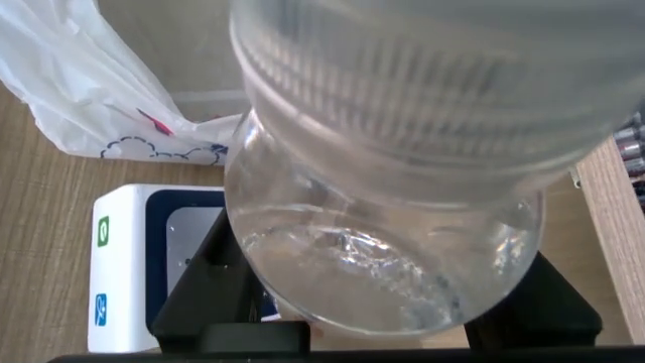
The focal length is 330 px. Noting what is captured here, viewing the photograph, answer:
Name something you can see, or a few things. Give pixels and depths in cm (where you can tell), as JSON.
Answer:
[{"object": "bottle", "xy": [403, 202]}, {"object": "scanner", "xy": [131, 262]}, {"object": "shopping bag", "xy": [90, 91], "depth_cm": 21.9}]

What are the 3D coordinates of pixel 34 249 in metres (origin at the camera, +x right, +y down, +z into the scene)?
(-0.181, 0.046, 0.205)

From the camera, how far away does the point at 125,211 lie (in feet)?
0.669

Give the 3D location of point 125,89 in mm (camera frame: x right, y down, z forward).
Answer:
(-122, -56, 205)

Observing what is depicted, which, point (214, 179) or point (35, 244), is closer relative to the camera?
point (35, 244)

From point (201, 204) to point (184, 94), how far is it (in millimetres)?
133

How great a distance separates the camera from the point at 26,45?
20.1 cm

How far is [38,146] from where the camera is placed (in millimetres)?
220

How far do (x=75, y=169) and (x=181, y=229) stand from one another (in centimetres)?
9.4

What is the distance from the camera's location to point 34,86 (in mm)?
206

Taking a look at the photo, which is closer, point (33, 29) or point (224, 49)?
point (33, 29)

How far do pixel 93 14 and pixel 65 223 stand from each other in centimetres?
13.7

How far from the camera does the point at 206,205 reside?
0.233m

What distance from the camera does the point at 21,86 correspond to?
203 millimetres

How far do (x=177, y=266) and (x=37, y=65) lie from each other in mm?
157

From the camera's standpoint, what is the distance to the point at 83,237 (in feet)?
0.736

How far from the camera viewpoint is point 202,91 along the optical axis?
0.320 metres
